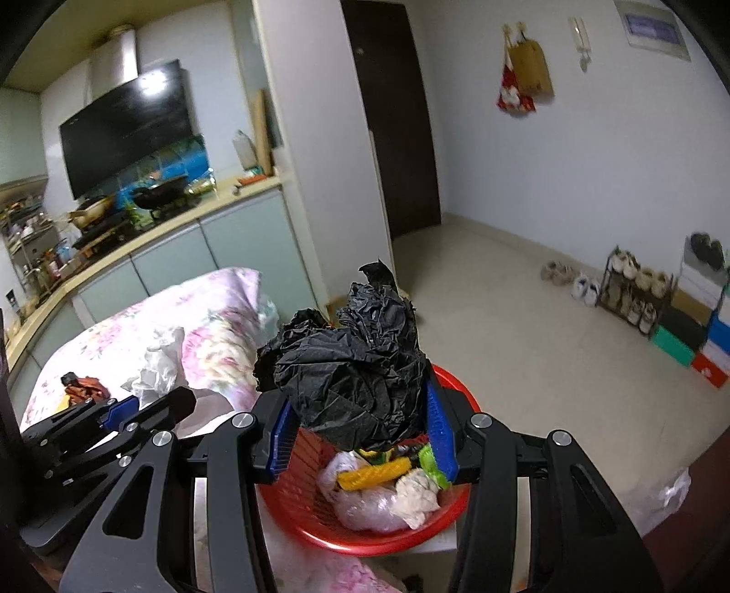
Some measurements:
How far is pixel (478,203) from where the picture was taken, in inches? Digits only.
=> 76.2
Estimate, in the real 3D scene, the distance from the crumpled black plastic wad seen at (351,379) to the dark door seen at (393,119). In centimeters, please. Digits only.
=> 217.1
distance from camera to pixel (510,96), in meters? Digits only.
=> 1.116
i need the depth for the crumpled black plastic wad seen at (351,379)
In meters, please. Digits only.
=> 0.089
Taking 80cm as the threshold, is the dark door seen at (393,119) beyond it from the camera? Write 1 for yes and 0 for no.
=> 1
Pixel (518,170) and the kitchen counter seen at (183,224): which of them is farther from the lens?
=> pixel (518,170)
